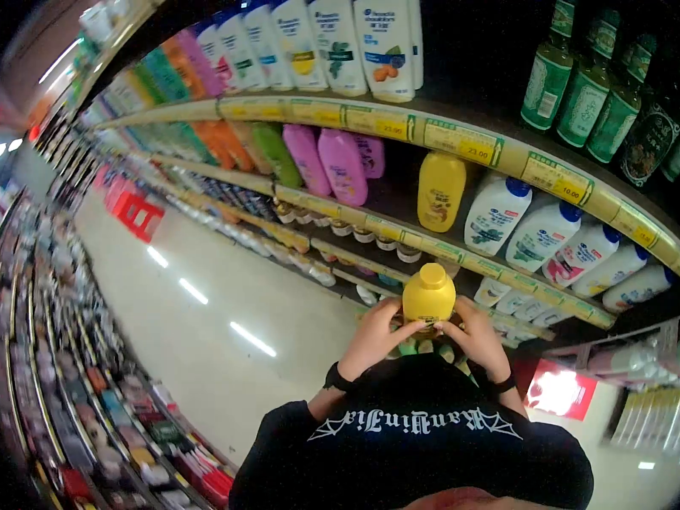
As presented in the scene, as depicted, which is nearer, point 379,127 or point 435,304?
point 379,127

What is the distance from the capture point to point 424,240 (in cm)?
49.4

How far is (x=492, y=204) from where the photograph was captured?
322mm

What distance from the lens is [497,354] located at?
0.31 meters

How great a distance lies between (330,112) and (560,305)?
567 millimetres

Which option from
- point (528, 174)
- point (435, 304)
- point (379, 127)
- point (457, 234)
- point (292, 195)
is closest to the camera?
point (528, 174)

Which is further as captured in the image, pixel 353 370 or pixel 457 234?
pixel 457 234

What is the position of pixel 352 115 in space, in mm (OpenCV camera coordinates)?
(13, -175, 293)

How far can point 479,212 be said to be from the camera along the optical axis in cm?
35.9

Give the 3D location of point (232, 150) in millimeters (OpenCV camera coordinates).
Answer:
(-292, -279, 616)

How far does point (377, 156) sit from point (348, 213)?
139 mm

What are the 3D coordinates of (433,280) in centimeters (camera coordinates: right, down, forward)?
(10.8, 3.0, 28.6)

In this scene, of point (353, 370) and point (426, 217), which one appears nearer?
point (353, 370)

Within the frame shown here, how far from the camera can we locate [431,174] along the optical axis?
14.22 inches

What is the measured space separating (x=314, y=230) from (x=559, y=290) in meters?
0.72

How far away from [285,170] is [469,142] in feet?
1.37

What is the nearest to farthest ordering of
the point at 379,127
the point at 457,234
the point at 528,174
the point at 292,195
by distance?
1. the point at 528,174
2. the point at 379,127
3. the point at 457,234
4. the point at 292,195

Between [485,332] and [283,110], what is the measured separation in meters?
0.44

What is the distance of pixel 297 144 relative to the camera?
1.470 ft

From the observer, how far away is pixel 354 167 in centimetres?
44.8

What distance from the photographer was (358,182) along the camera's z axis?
1.582 feet

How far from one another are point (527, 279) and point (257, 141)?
2.073 ft

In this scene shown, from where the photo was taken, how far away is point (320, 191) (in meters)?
0.56
